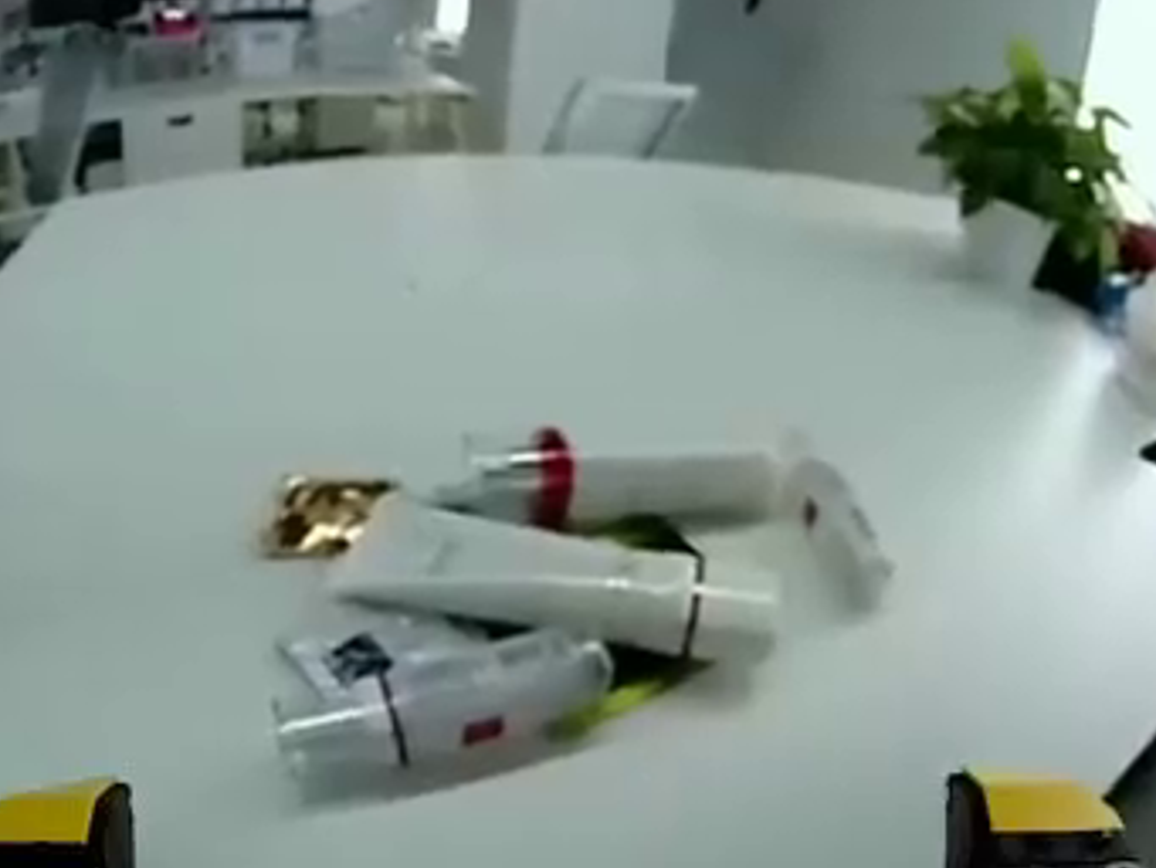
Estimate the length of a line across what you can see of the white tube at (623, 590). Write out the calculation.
Physical size ≈ 19.0 cm
Edges: (356, 544), (773, 616)
Size in pixels = √((773 − 356)² + (616 − 544)²) = 423 px
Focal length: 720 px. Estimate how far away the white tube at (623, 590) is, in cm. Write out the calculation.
Distance = focal length × physical size ÷ size in pixels = 720 × 19.0 ÷ 423 = 32.3 cm
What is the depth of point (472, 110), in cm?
279.6
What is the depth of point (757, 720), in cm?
27.5
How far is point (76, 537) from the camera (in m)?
0.328
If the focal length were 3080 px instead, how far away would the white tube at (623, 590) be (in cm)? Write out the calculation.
Distance = focal length × physical size ÷ size in pixels = 3080 × 19.0 ÷ 423 = 138.3 cm
